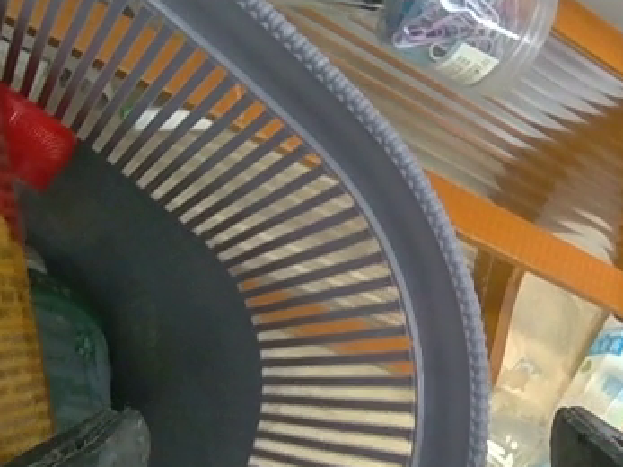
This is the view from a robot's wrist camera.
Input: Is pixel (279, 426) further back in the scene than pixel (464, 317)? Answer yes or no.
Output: yes
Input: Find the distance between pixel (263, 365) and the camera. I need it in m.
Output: 0.248 metres
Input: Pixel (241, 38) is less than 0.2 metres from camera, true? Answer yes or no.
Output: yes
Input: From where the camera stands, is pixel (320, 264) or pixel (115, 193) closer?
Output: pixel (320, 264)
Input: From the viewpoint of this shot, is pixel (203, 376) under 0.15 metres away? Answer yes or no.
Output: no
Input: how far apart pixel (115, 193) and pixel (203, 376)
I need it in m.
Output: 0.074 metres
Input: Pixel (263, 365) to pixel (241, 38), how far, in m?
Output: 0.118 metres
